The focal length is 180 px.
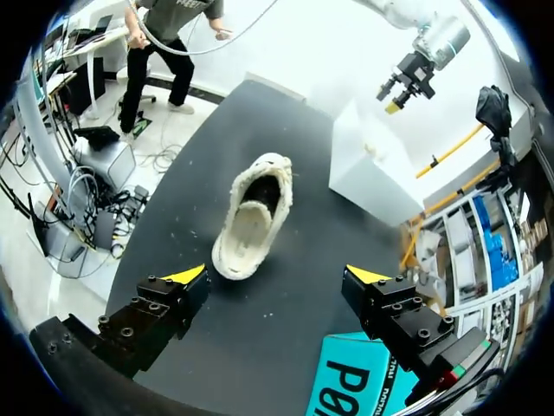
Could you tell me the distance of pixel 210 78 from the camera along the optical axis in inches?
52.34

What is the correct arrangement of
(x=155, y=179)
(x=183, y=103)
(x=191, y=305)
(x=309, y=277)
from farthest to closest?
(x=183, y=103) → (x=155, y=179) → (x=309, y=277) → (x=191, y=305)

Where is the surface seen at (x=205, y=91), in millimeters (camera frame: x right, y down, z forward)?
(-700, -1107, 1429)

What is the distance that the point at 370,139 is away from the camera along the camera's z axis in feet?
2.268

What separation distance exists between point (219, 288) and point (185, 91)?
1557 millimetres

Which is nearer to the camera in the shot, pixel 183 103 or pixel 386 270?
pixel 386 270

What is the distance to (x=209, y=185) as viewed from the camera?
335 mm

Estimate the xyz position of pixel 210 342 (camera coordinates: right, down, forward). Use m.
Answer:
(-0.104, 0.212, 0.212)

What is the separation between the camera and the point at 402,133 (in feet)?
4.374

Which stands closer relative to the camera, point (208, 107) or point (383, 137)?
point (383, 137)

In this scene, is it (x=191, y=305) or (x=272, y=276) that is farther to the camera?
(x=272, y=276)

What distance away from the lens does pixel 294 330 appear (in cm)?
27.4

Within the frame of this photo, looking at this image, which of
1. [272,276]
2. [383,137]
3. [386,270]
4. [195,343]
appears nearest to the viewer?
[195,343]

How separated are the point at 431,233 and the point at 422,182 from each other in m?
0.705

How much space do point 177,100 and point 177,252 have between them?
1.512 m

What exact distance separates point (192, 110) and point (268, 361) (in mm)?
1702

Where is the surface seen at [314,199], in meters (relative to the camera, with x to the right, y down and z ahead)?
(0.088, -0.015, 0.435)

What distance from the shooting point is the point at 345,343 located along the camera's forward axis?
23.2 centimetres

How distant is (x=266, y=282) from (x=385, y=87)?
55.5 centimetres

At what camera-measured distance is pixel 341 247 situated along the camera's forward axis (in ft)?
1.332

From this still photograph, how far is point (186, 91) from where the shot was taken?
1.175 metres

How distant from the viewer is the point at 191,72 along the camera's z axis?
1.026 m

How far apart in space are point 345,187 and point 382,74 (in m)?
1.266
